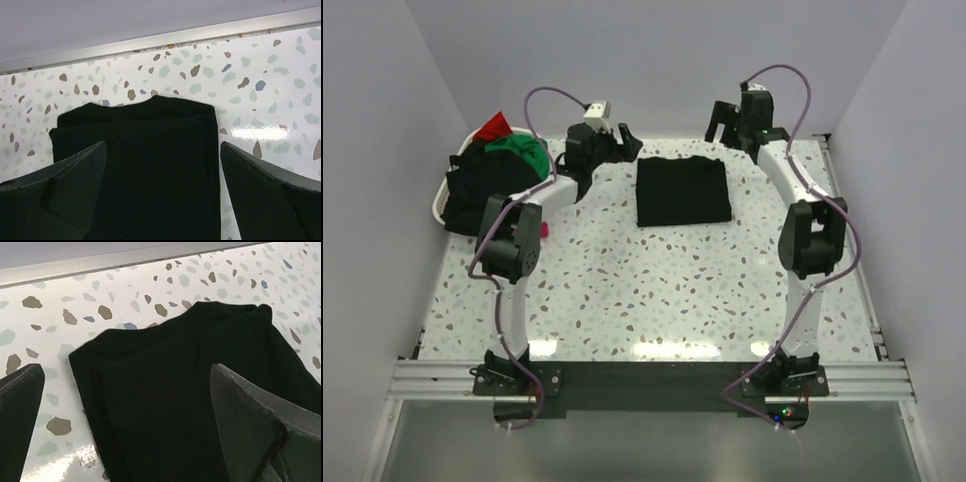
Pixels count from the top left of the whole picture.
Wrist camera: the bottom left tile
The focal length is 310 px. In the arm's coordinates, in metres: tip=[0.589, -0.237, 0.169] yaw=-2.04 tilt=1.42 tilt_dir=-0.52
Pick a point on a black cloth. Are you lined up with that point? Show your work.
Black cloth: at (201, 389)
Going straight down, the gripper lands at: (73, 437)
Gap right in the image ~ 0.127 m
Gap up in the image ~ 0.057 m
Image right, in the arm's axes = (cos(yaw), sin(yaw)) = (cos(-2.04), sin(-2.04)) = (-0.452, -0.892)
Image up, in the arm's axes = (-sin(yaw), cos(yaw)) = (0.892, -0.452)
Move = gap right * image right + gap up * image up = 0.127 * (-0.452, -0.892) + 0.057 * (0.892, -0.452) = (-0.007, -0.139) m
Target = tip + move = (0.589, -0.237) + (-0.007, -0.139) = (0.582, -0.376) m
Distance to move = sqrt((-0.007)**2 + (-0.139)**2) = 0.139 m
Lined up (within 0.02 m)? 0.139 >= 0.02, so no
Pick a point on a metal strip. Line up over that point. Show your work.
Metal strip: at (90, 263)
Going straight down, the gripper lands at: (73, 437)
Gap right in the image ~ -0.002 m
Gap up in the image ~ 0.199 m
Image right, in the arm's axes = (cos(yaw), sin(yaw)) = (cos(-2.04), sin(-2.04)) = (-0.452, -0.892)
Image up, in the arm's axes = (-sin(yaw), cos(yaw)) = (0.892, -0.452)
Move = gap right * image right + gap up * image up = -0.002 * (-0.452, -0.892) + 0.199 * (0.892, -0.452) = (0.178, -0.088) m
Target = tip + move = (0.589, -0.237) + (0.178, -0.088) = (0.767, -0.325) m
Distance to move = sqrt(0.178**2 + (-0.088)**2) = 0.199 m
Lined up to begin with (within 0.02 m)? 0.199 >= 0.02, so no
